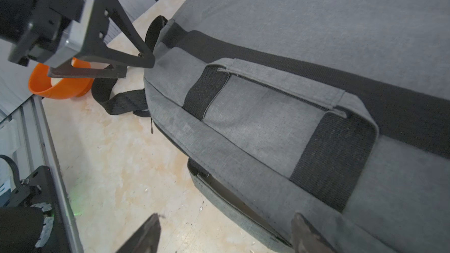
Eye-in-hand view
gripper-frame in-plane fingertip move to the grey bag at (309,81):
right 6.7 cm, up 5.0 cm
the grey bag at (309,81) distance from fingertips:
11.2 cm
